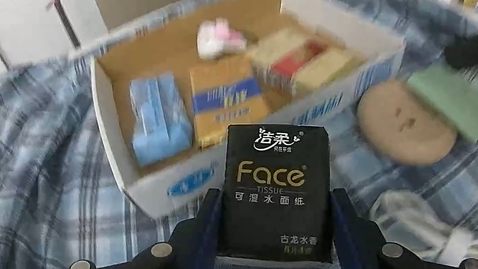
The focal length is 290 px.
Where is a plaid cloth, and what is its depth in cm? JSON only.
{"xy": [38, 193], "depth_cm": 16.4}
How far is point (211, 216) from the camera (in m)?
0.098
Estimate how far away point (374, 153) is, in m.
0.194
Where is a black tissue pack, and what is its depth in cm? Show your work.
Position in the image: (277, 168)
Opposite edges: (223, 193), (328, 197)
Apparent size = sqrt((328 - 223)**2 + (197 - 193)**2) = 105 px
True size ~ 4.3 cm
Depth = focal length * true size / apparent size = 290 * 4.3 / 105 = 11.9 cm
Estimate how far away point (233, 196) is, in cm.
11.3
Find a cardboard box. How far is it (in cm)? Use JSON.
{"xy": [159, 188], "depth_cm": 14.8}
